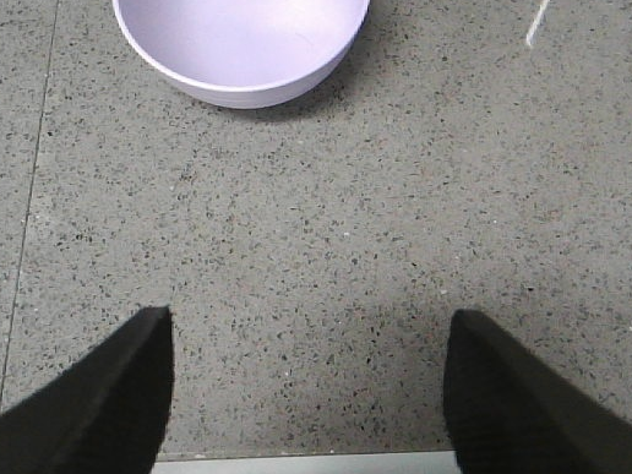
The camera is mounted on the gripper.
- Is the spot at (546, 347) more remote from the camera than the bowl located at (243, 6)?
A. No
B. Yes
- A
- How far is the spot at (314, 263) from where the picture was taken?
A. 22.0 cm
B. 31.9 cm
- B
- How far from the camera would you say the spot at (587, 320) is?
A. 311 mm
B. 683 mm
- A
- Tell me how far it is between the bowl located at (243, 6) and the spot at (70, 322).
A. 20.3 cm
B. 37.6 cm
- A
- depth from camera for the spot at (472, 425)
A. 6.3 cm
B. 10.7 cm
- B
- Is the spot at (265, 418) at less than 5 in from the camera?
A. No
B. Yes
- A
